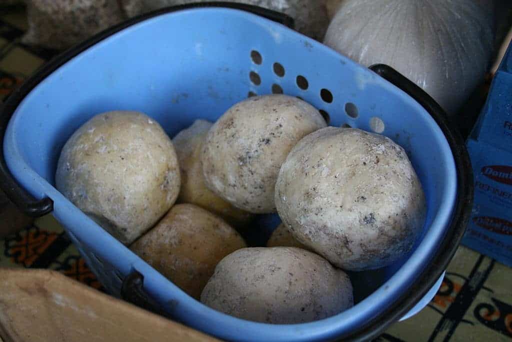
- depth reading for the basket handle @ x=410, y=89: 93.6 cm.
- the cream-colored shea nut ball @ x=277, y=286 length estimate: 14.7 cm.
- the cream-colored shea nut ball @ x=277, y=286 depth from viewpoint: 80.9 cm.
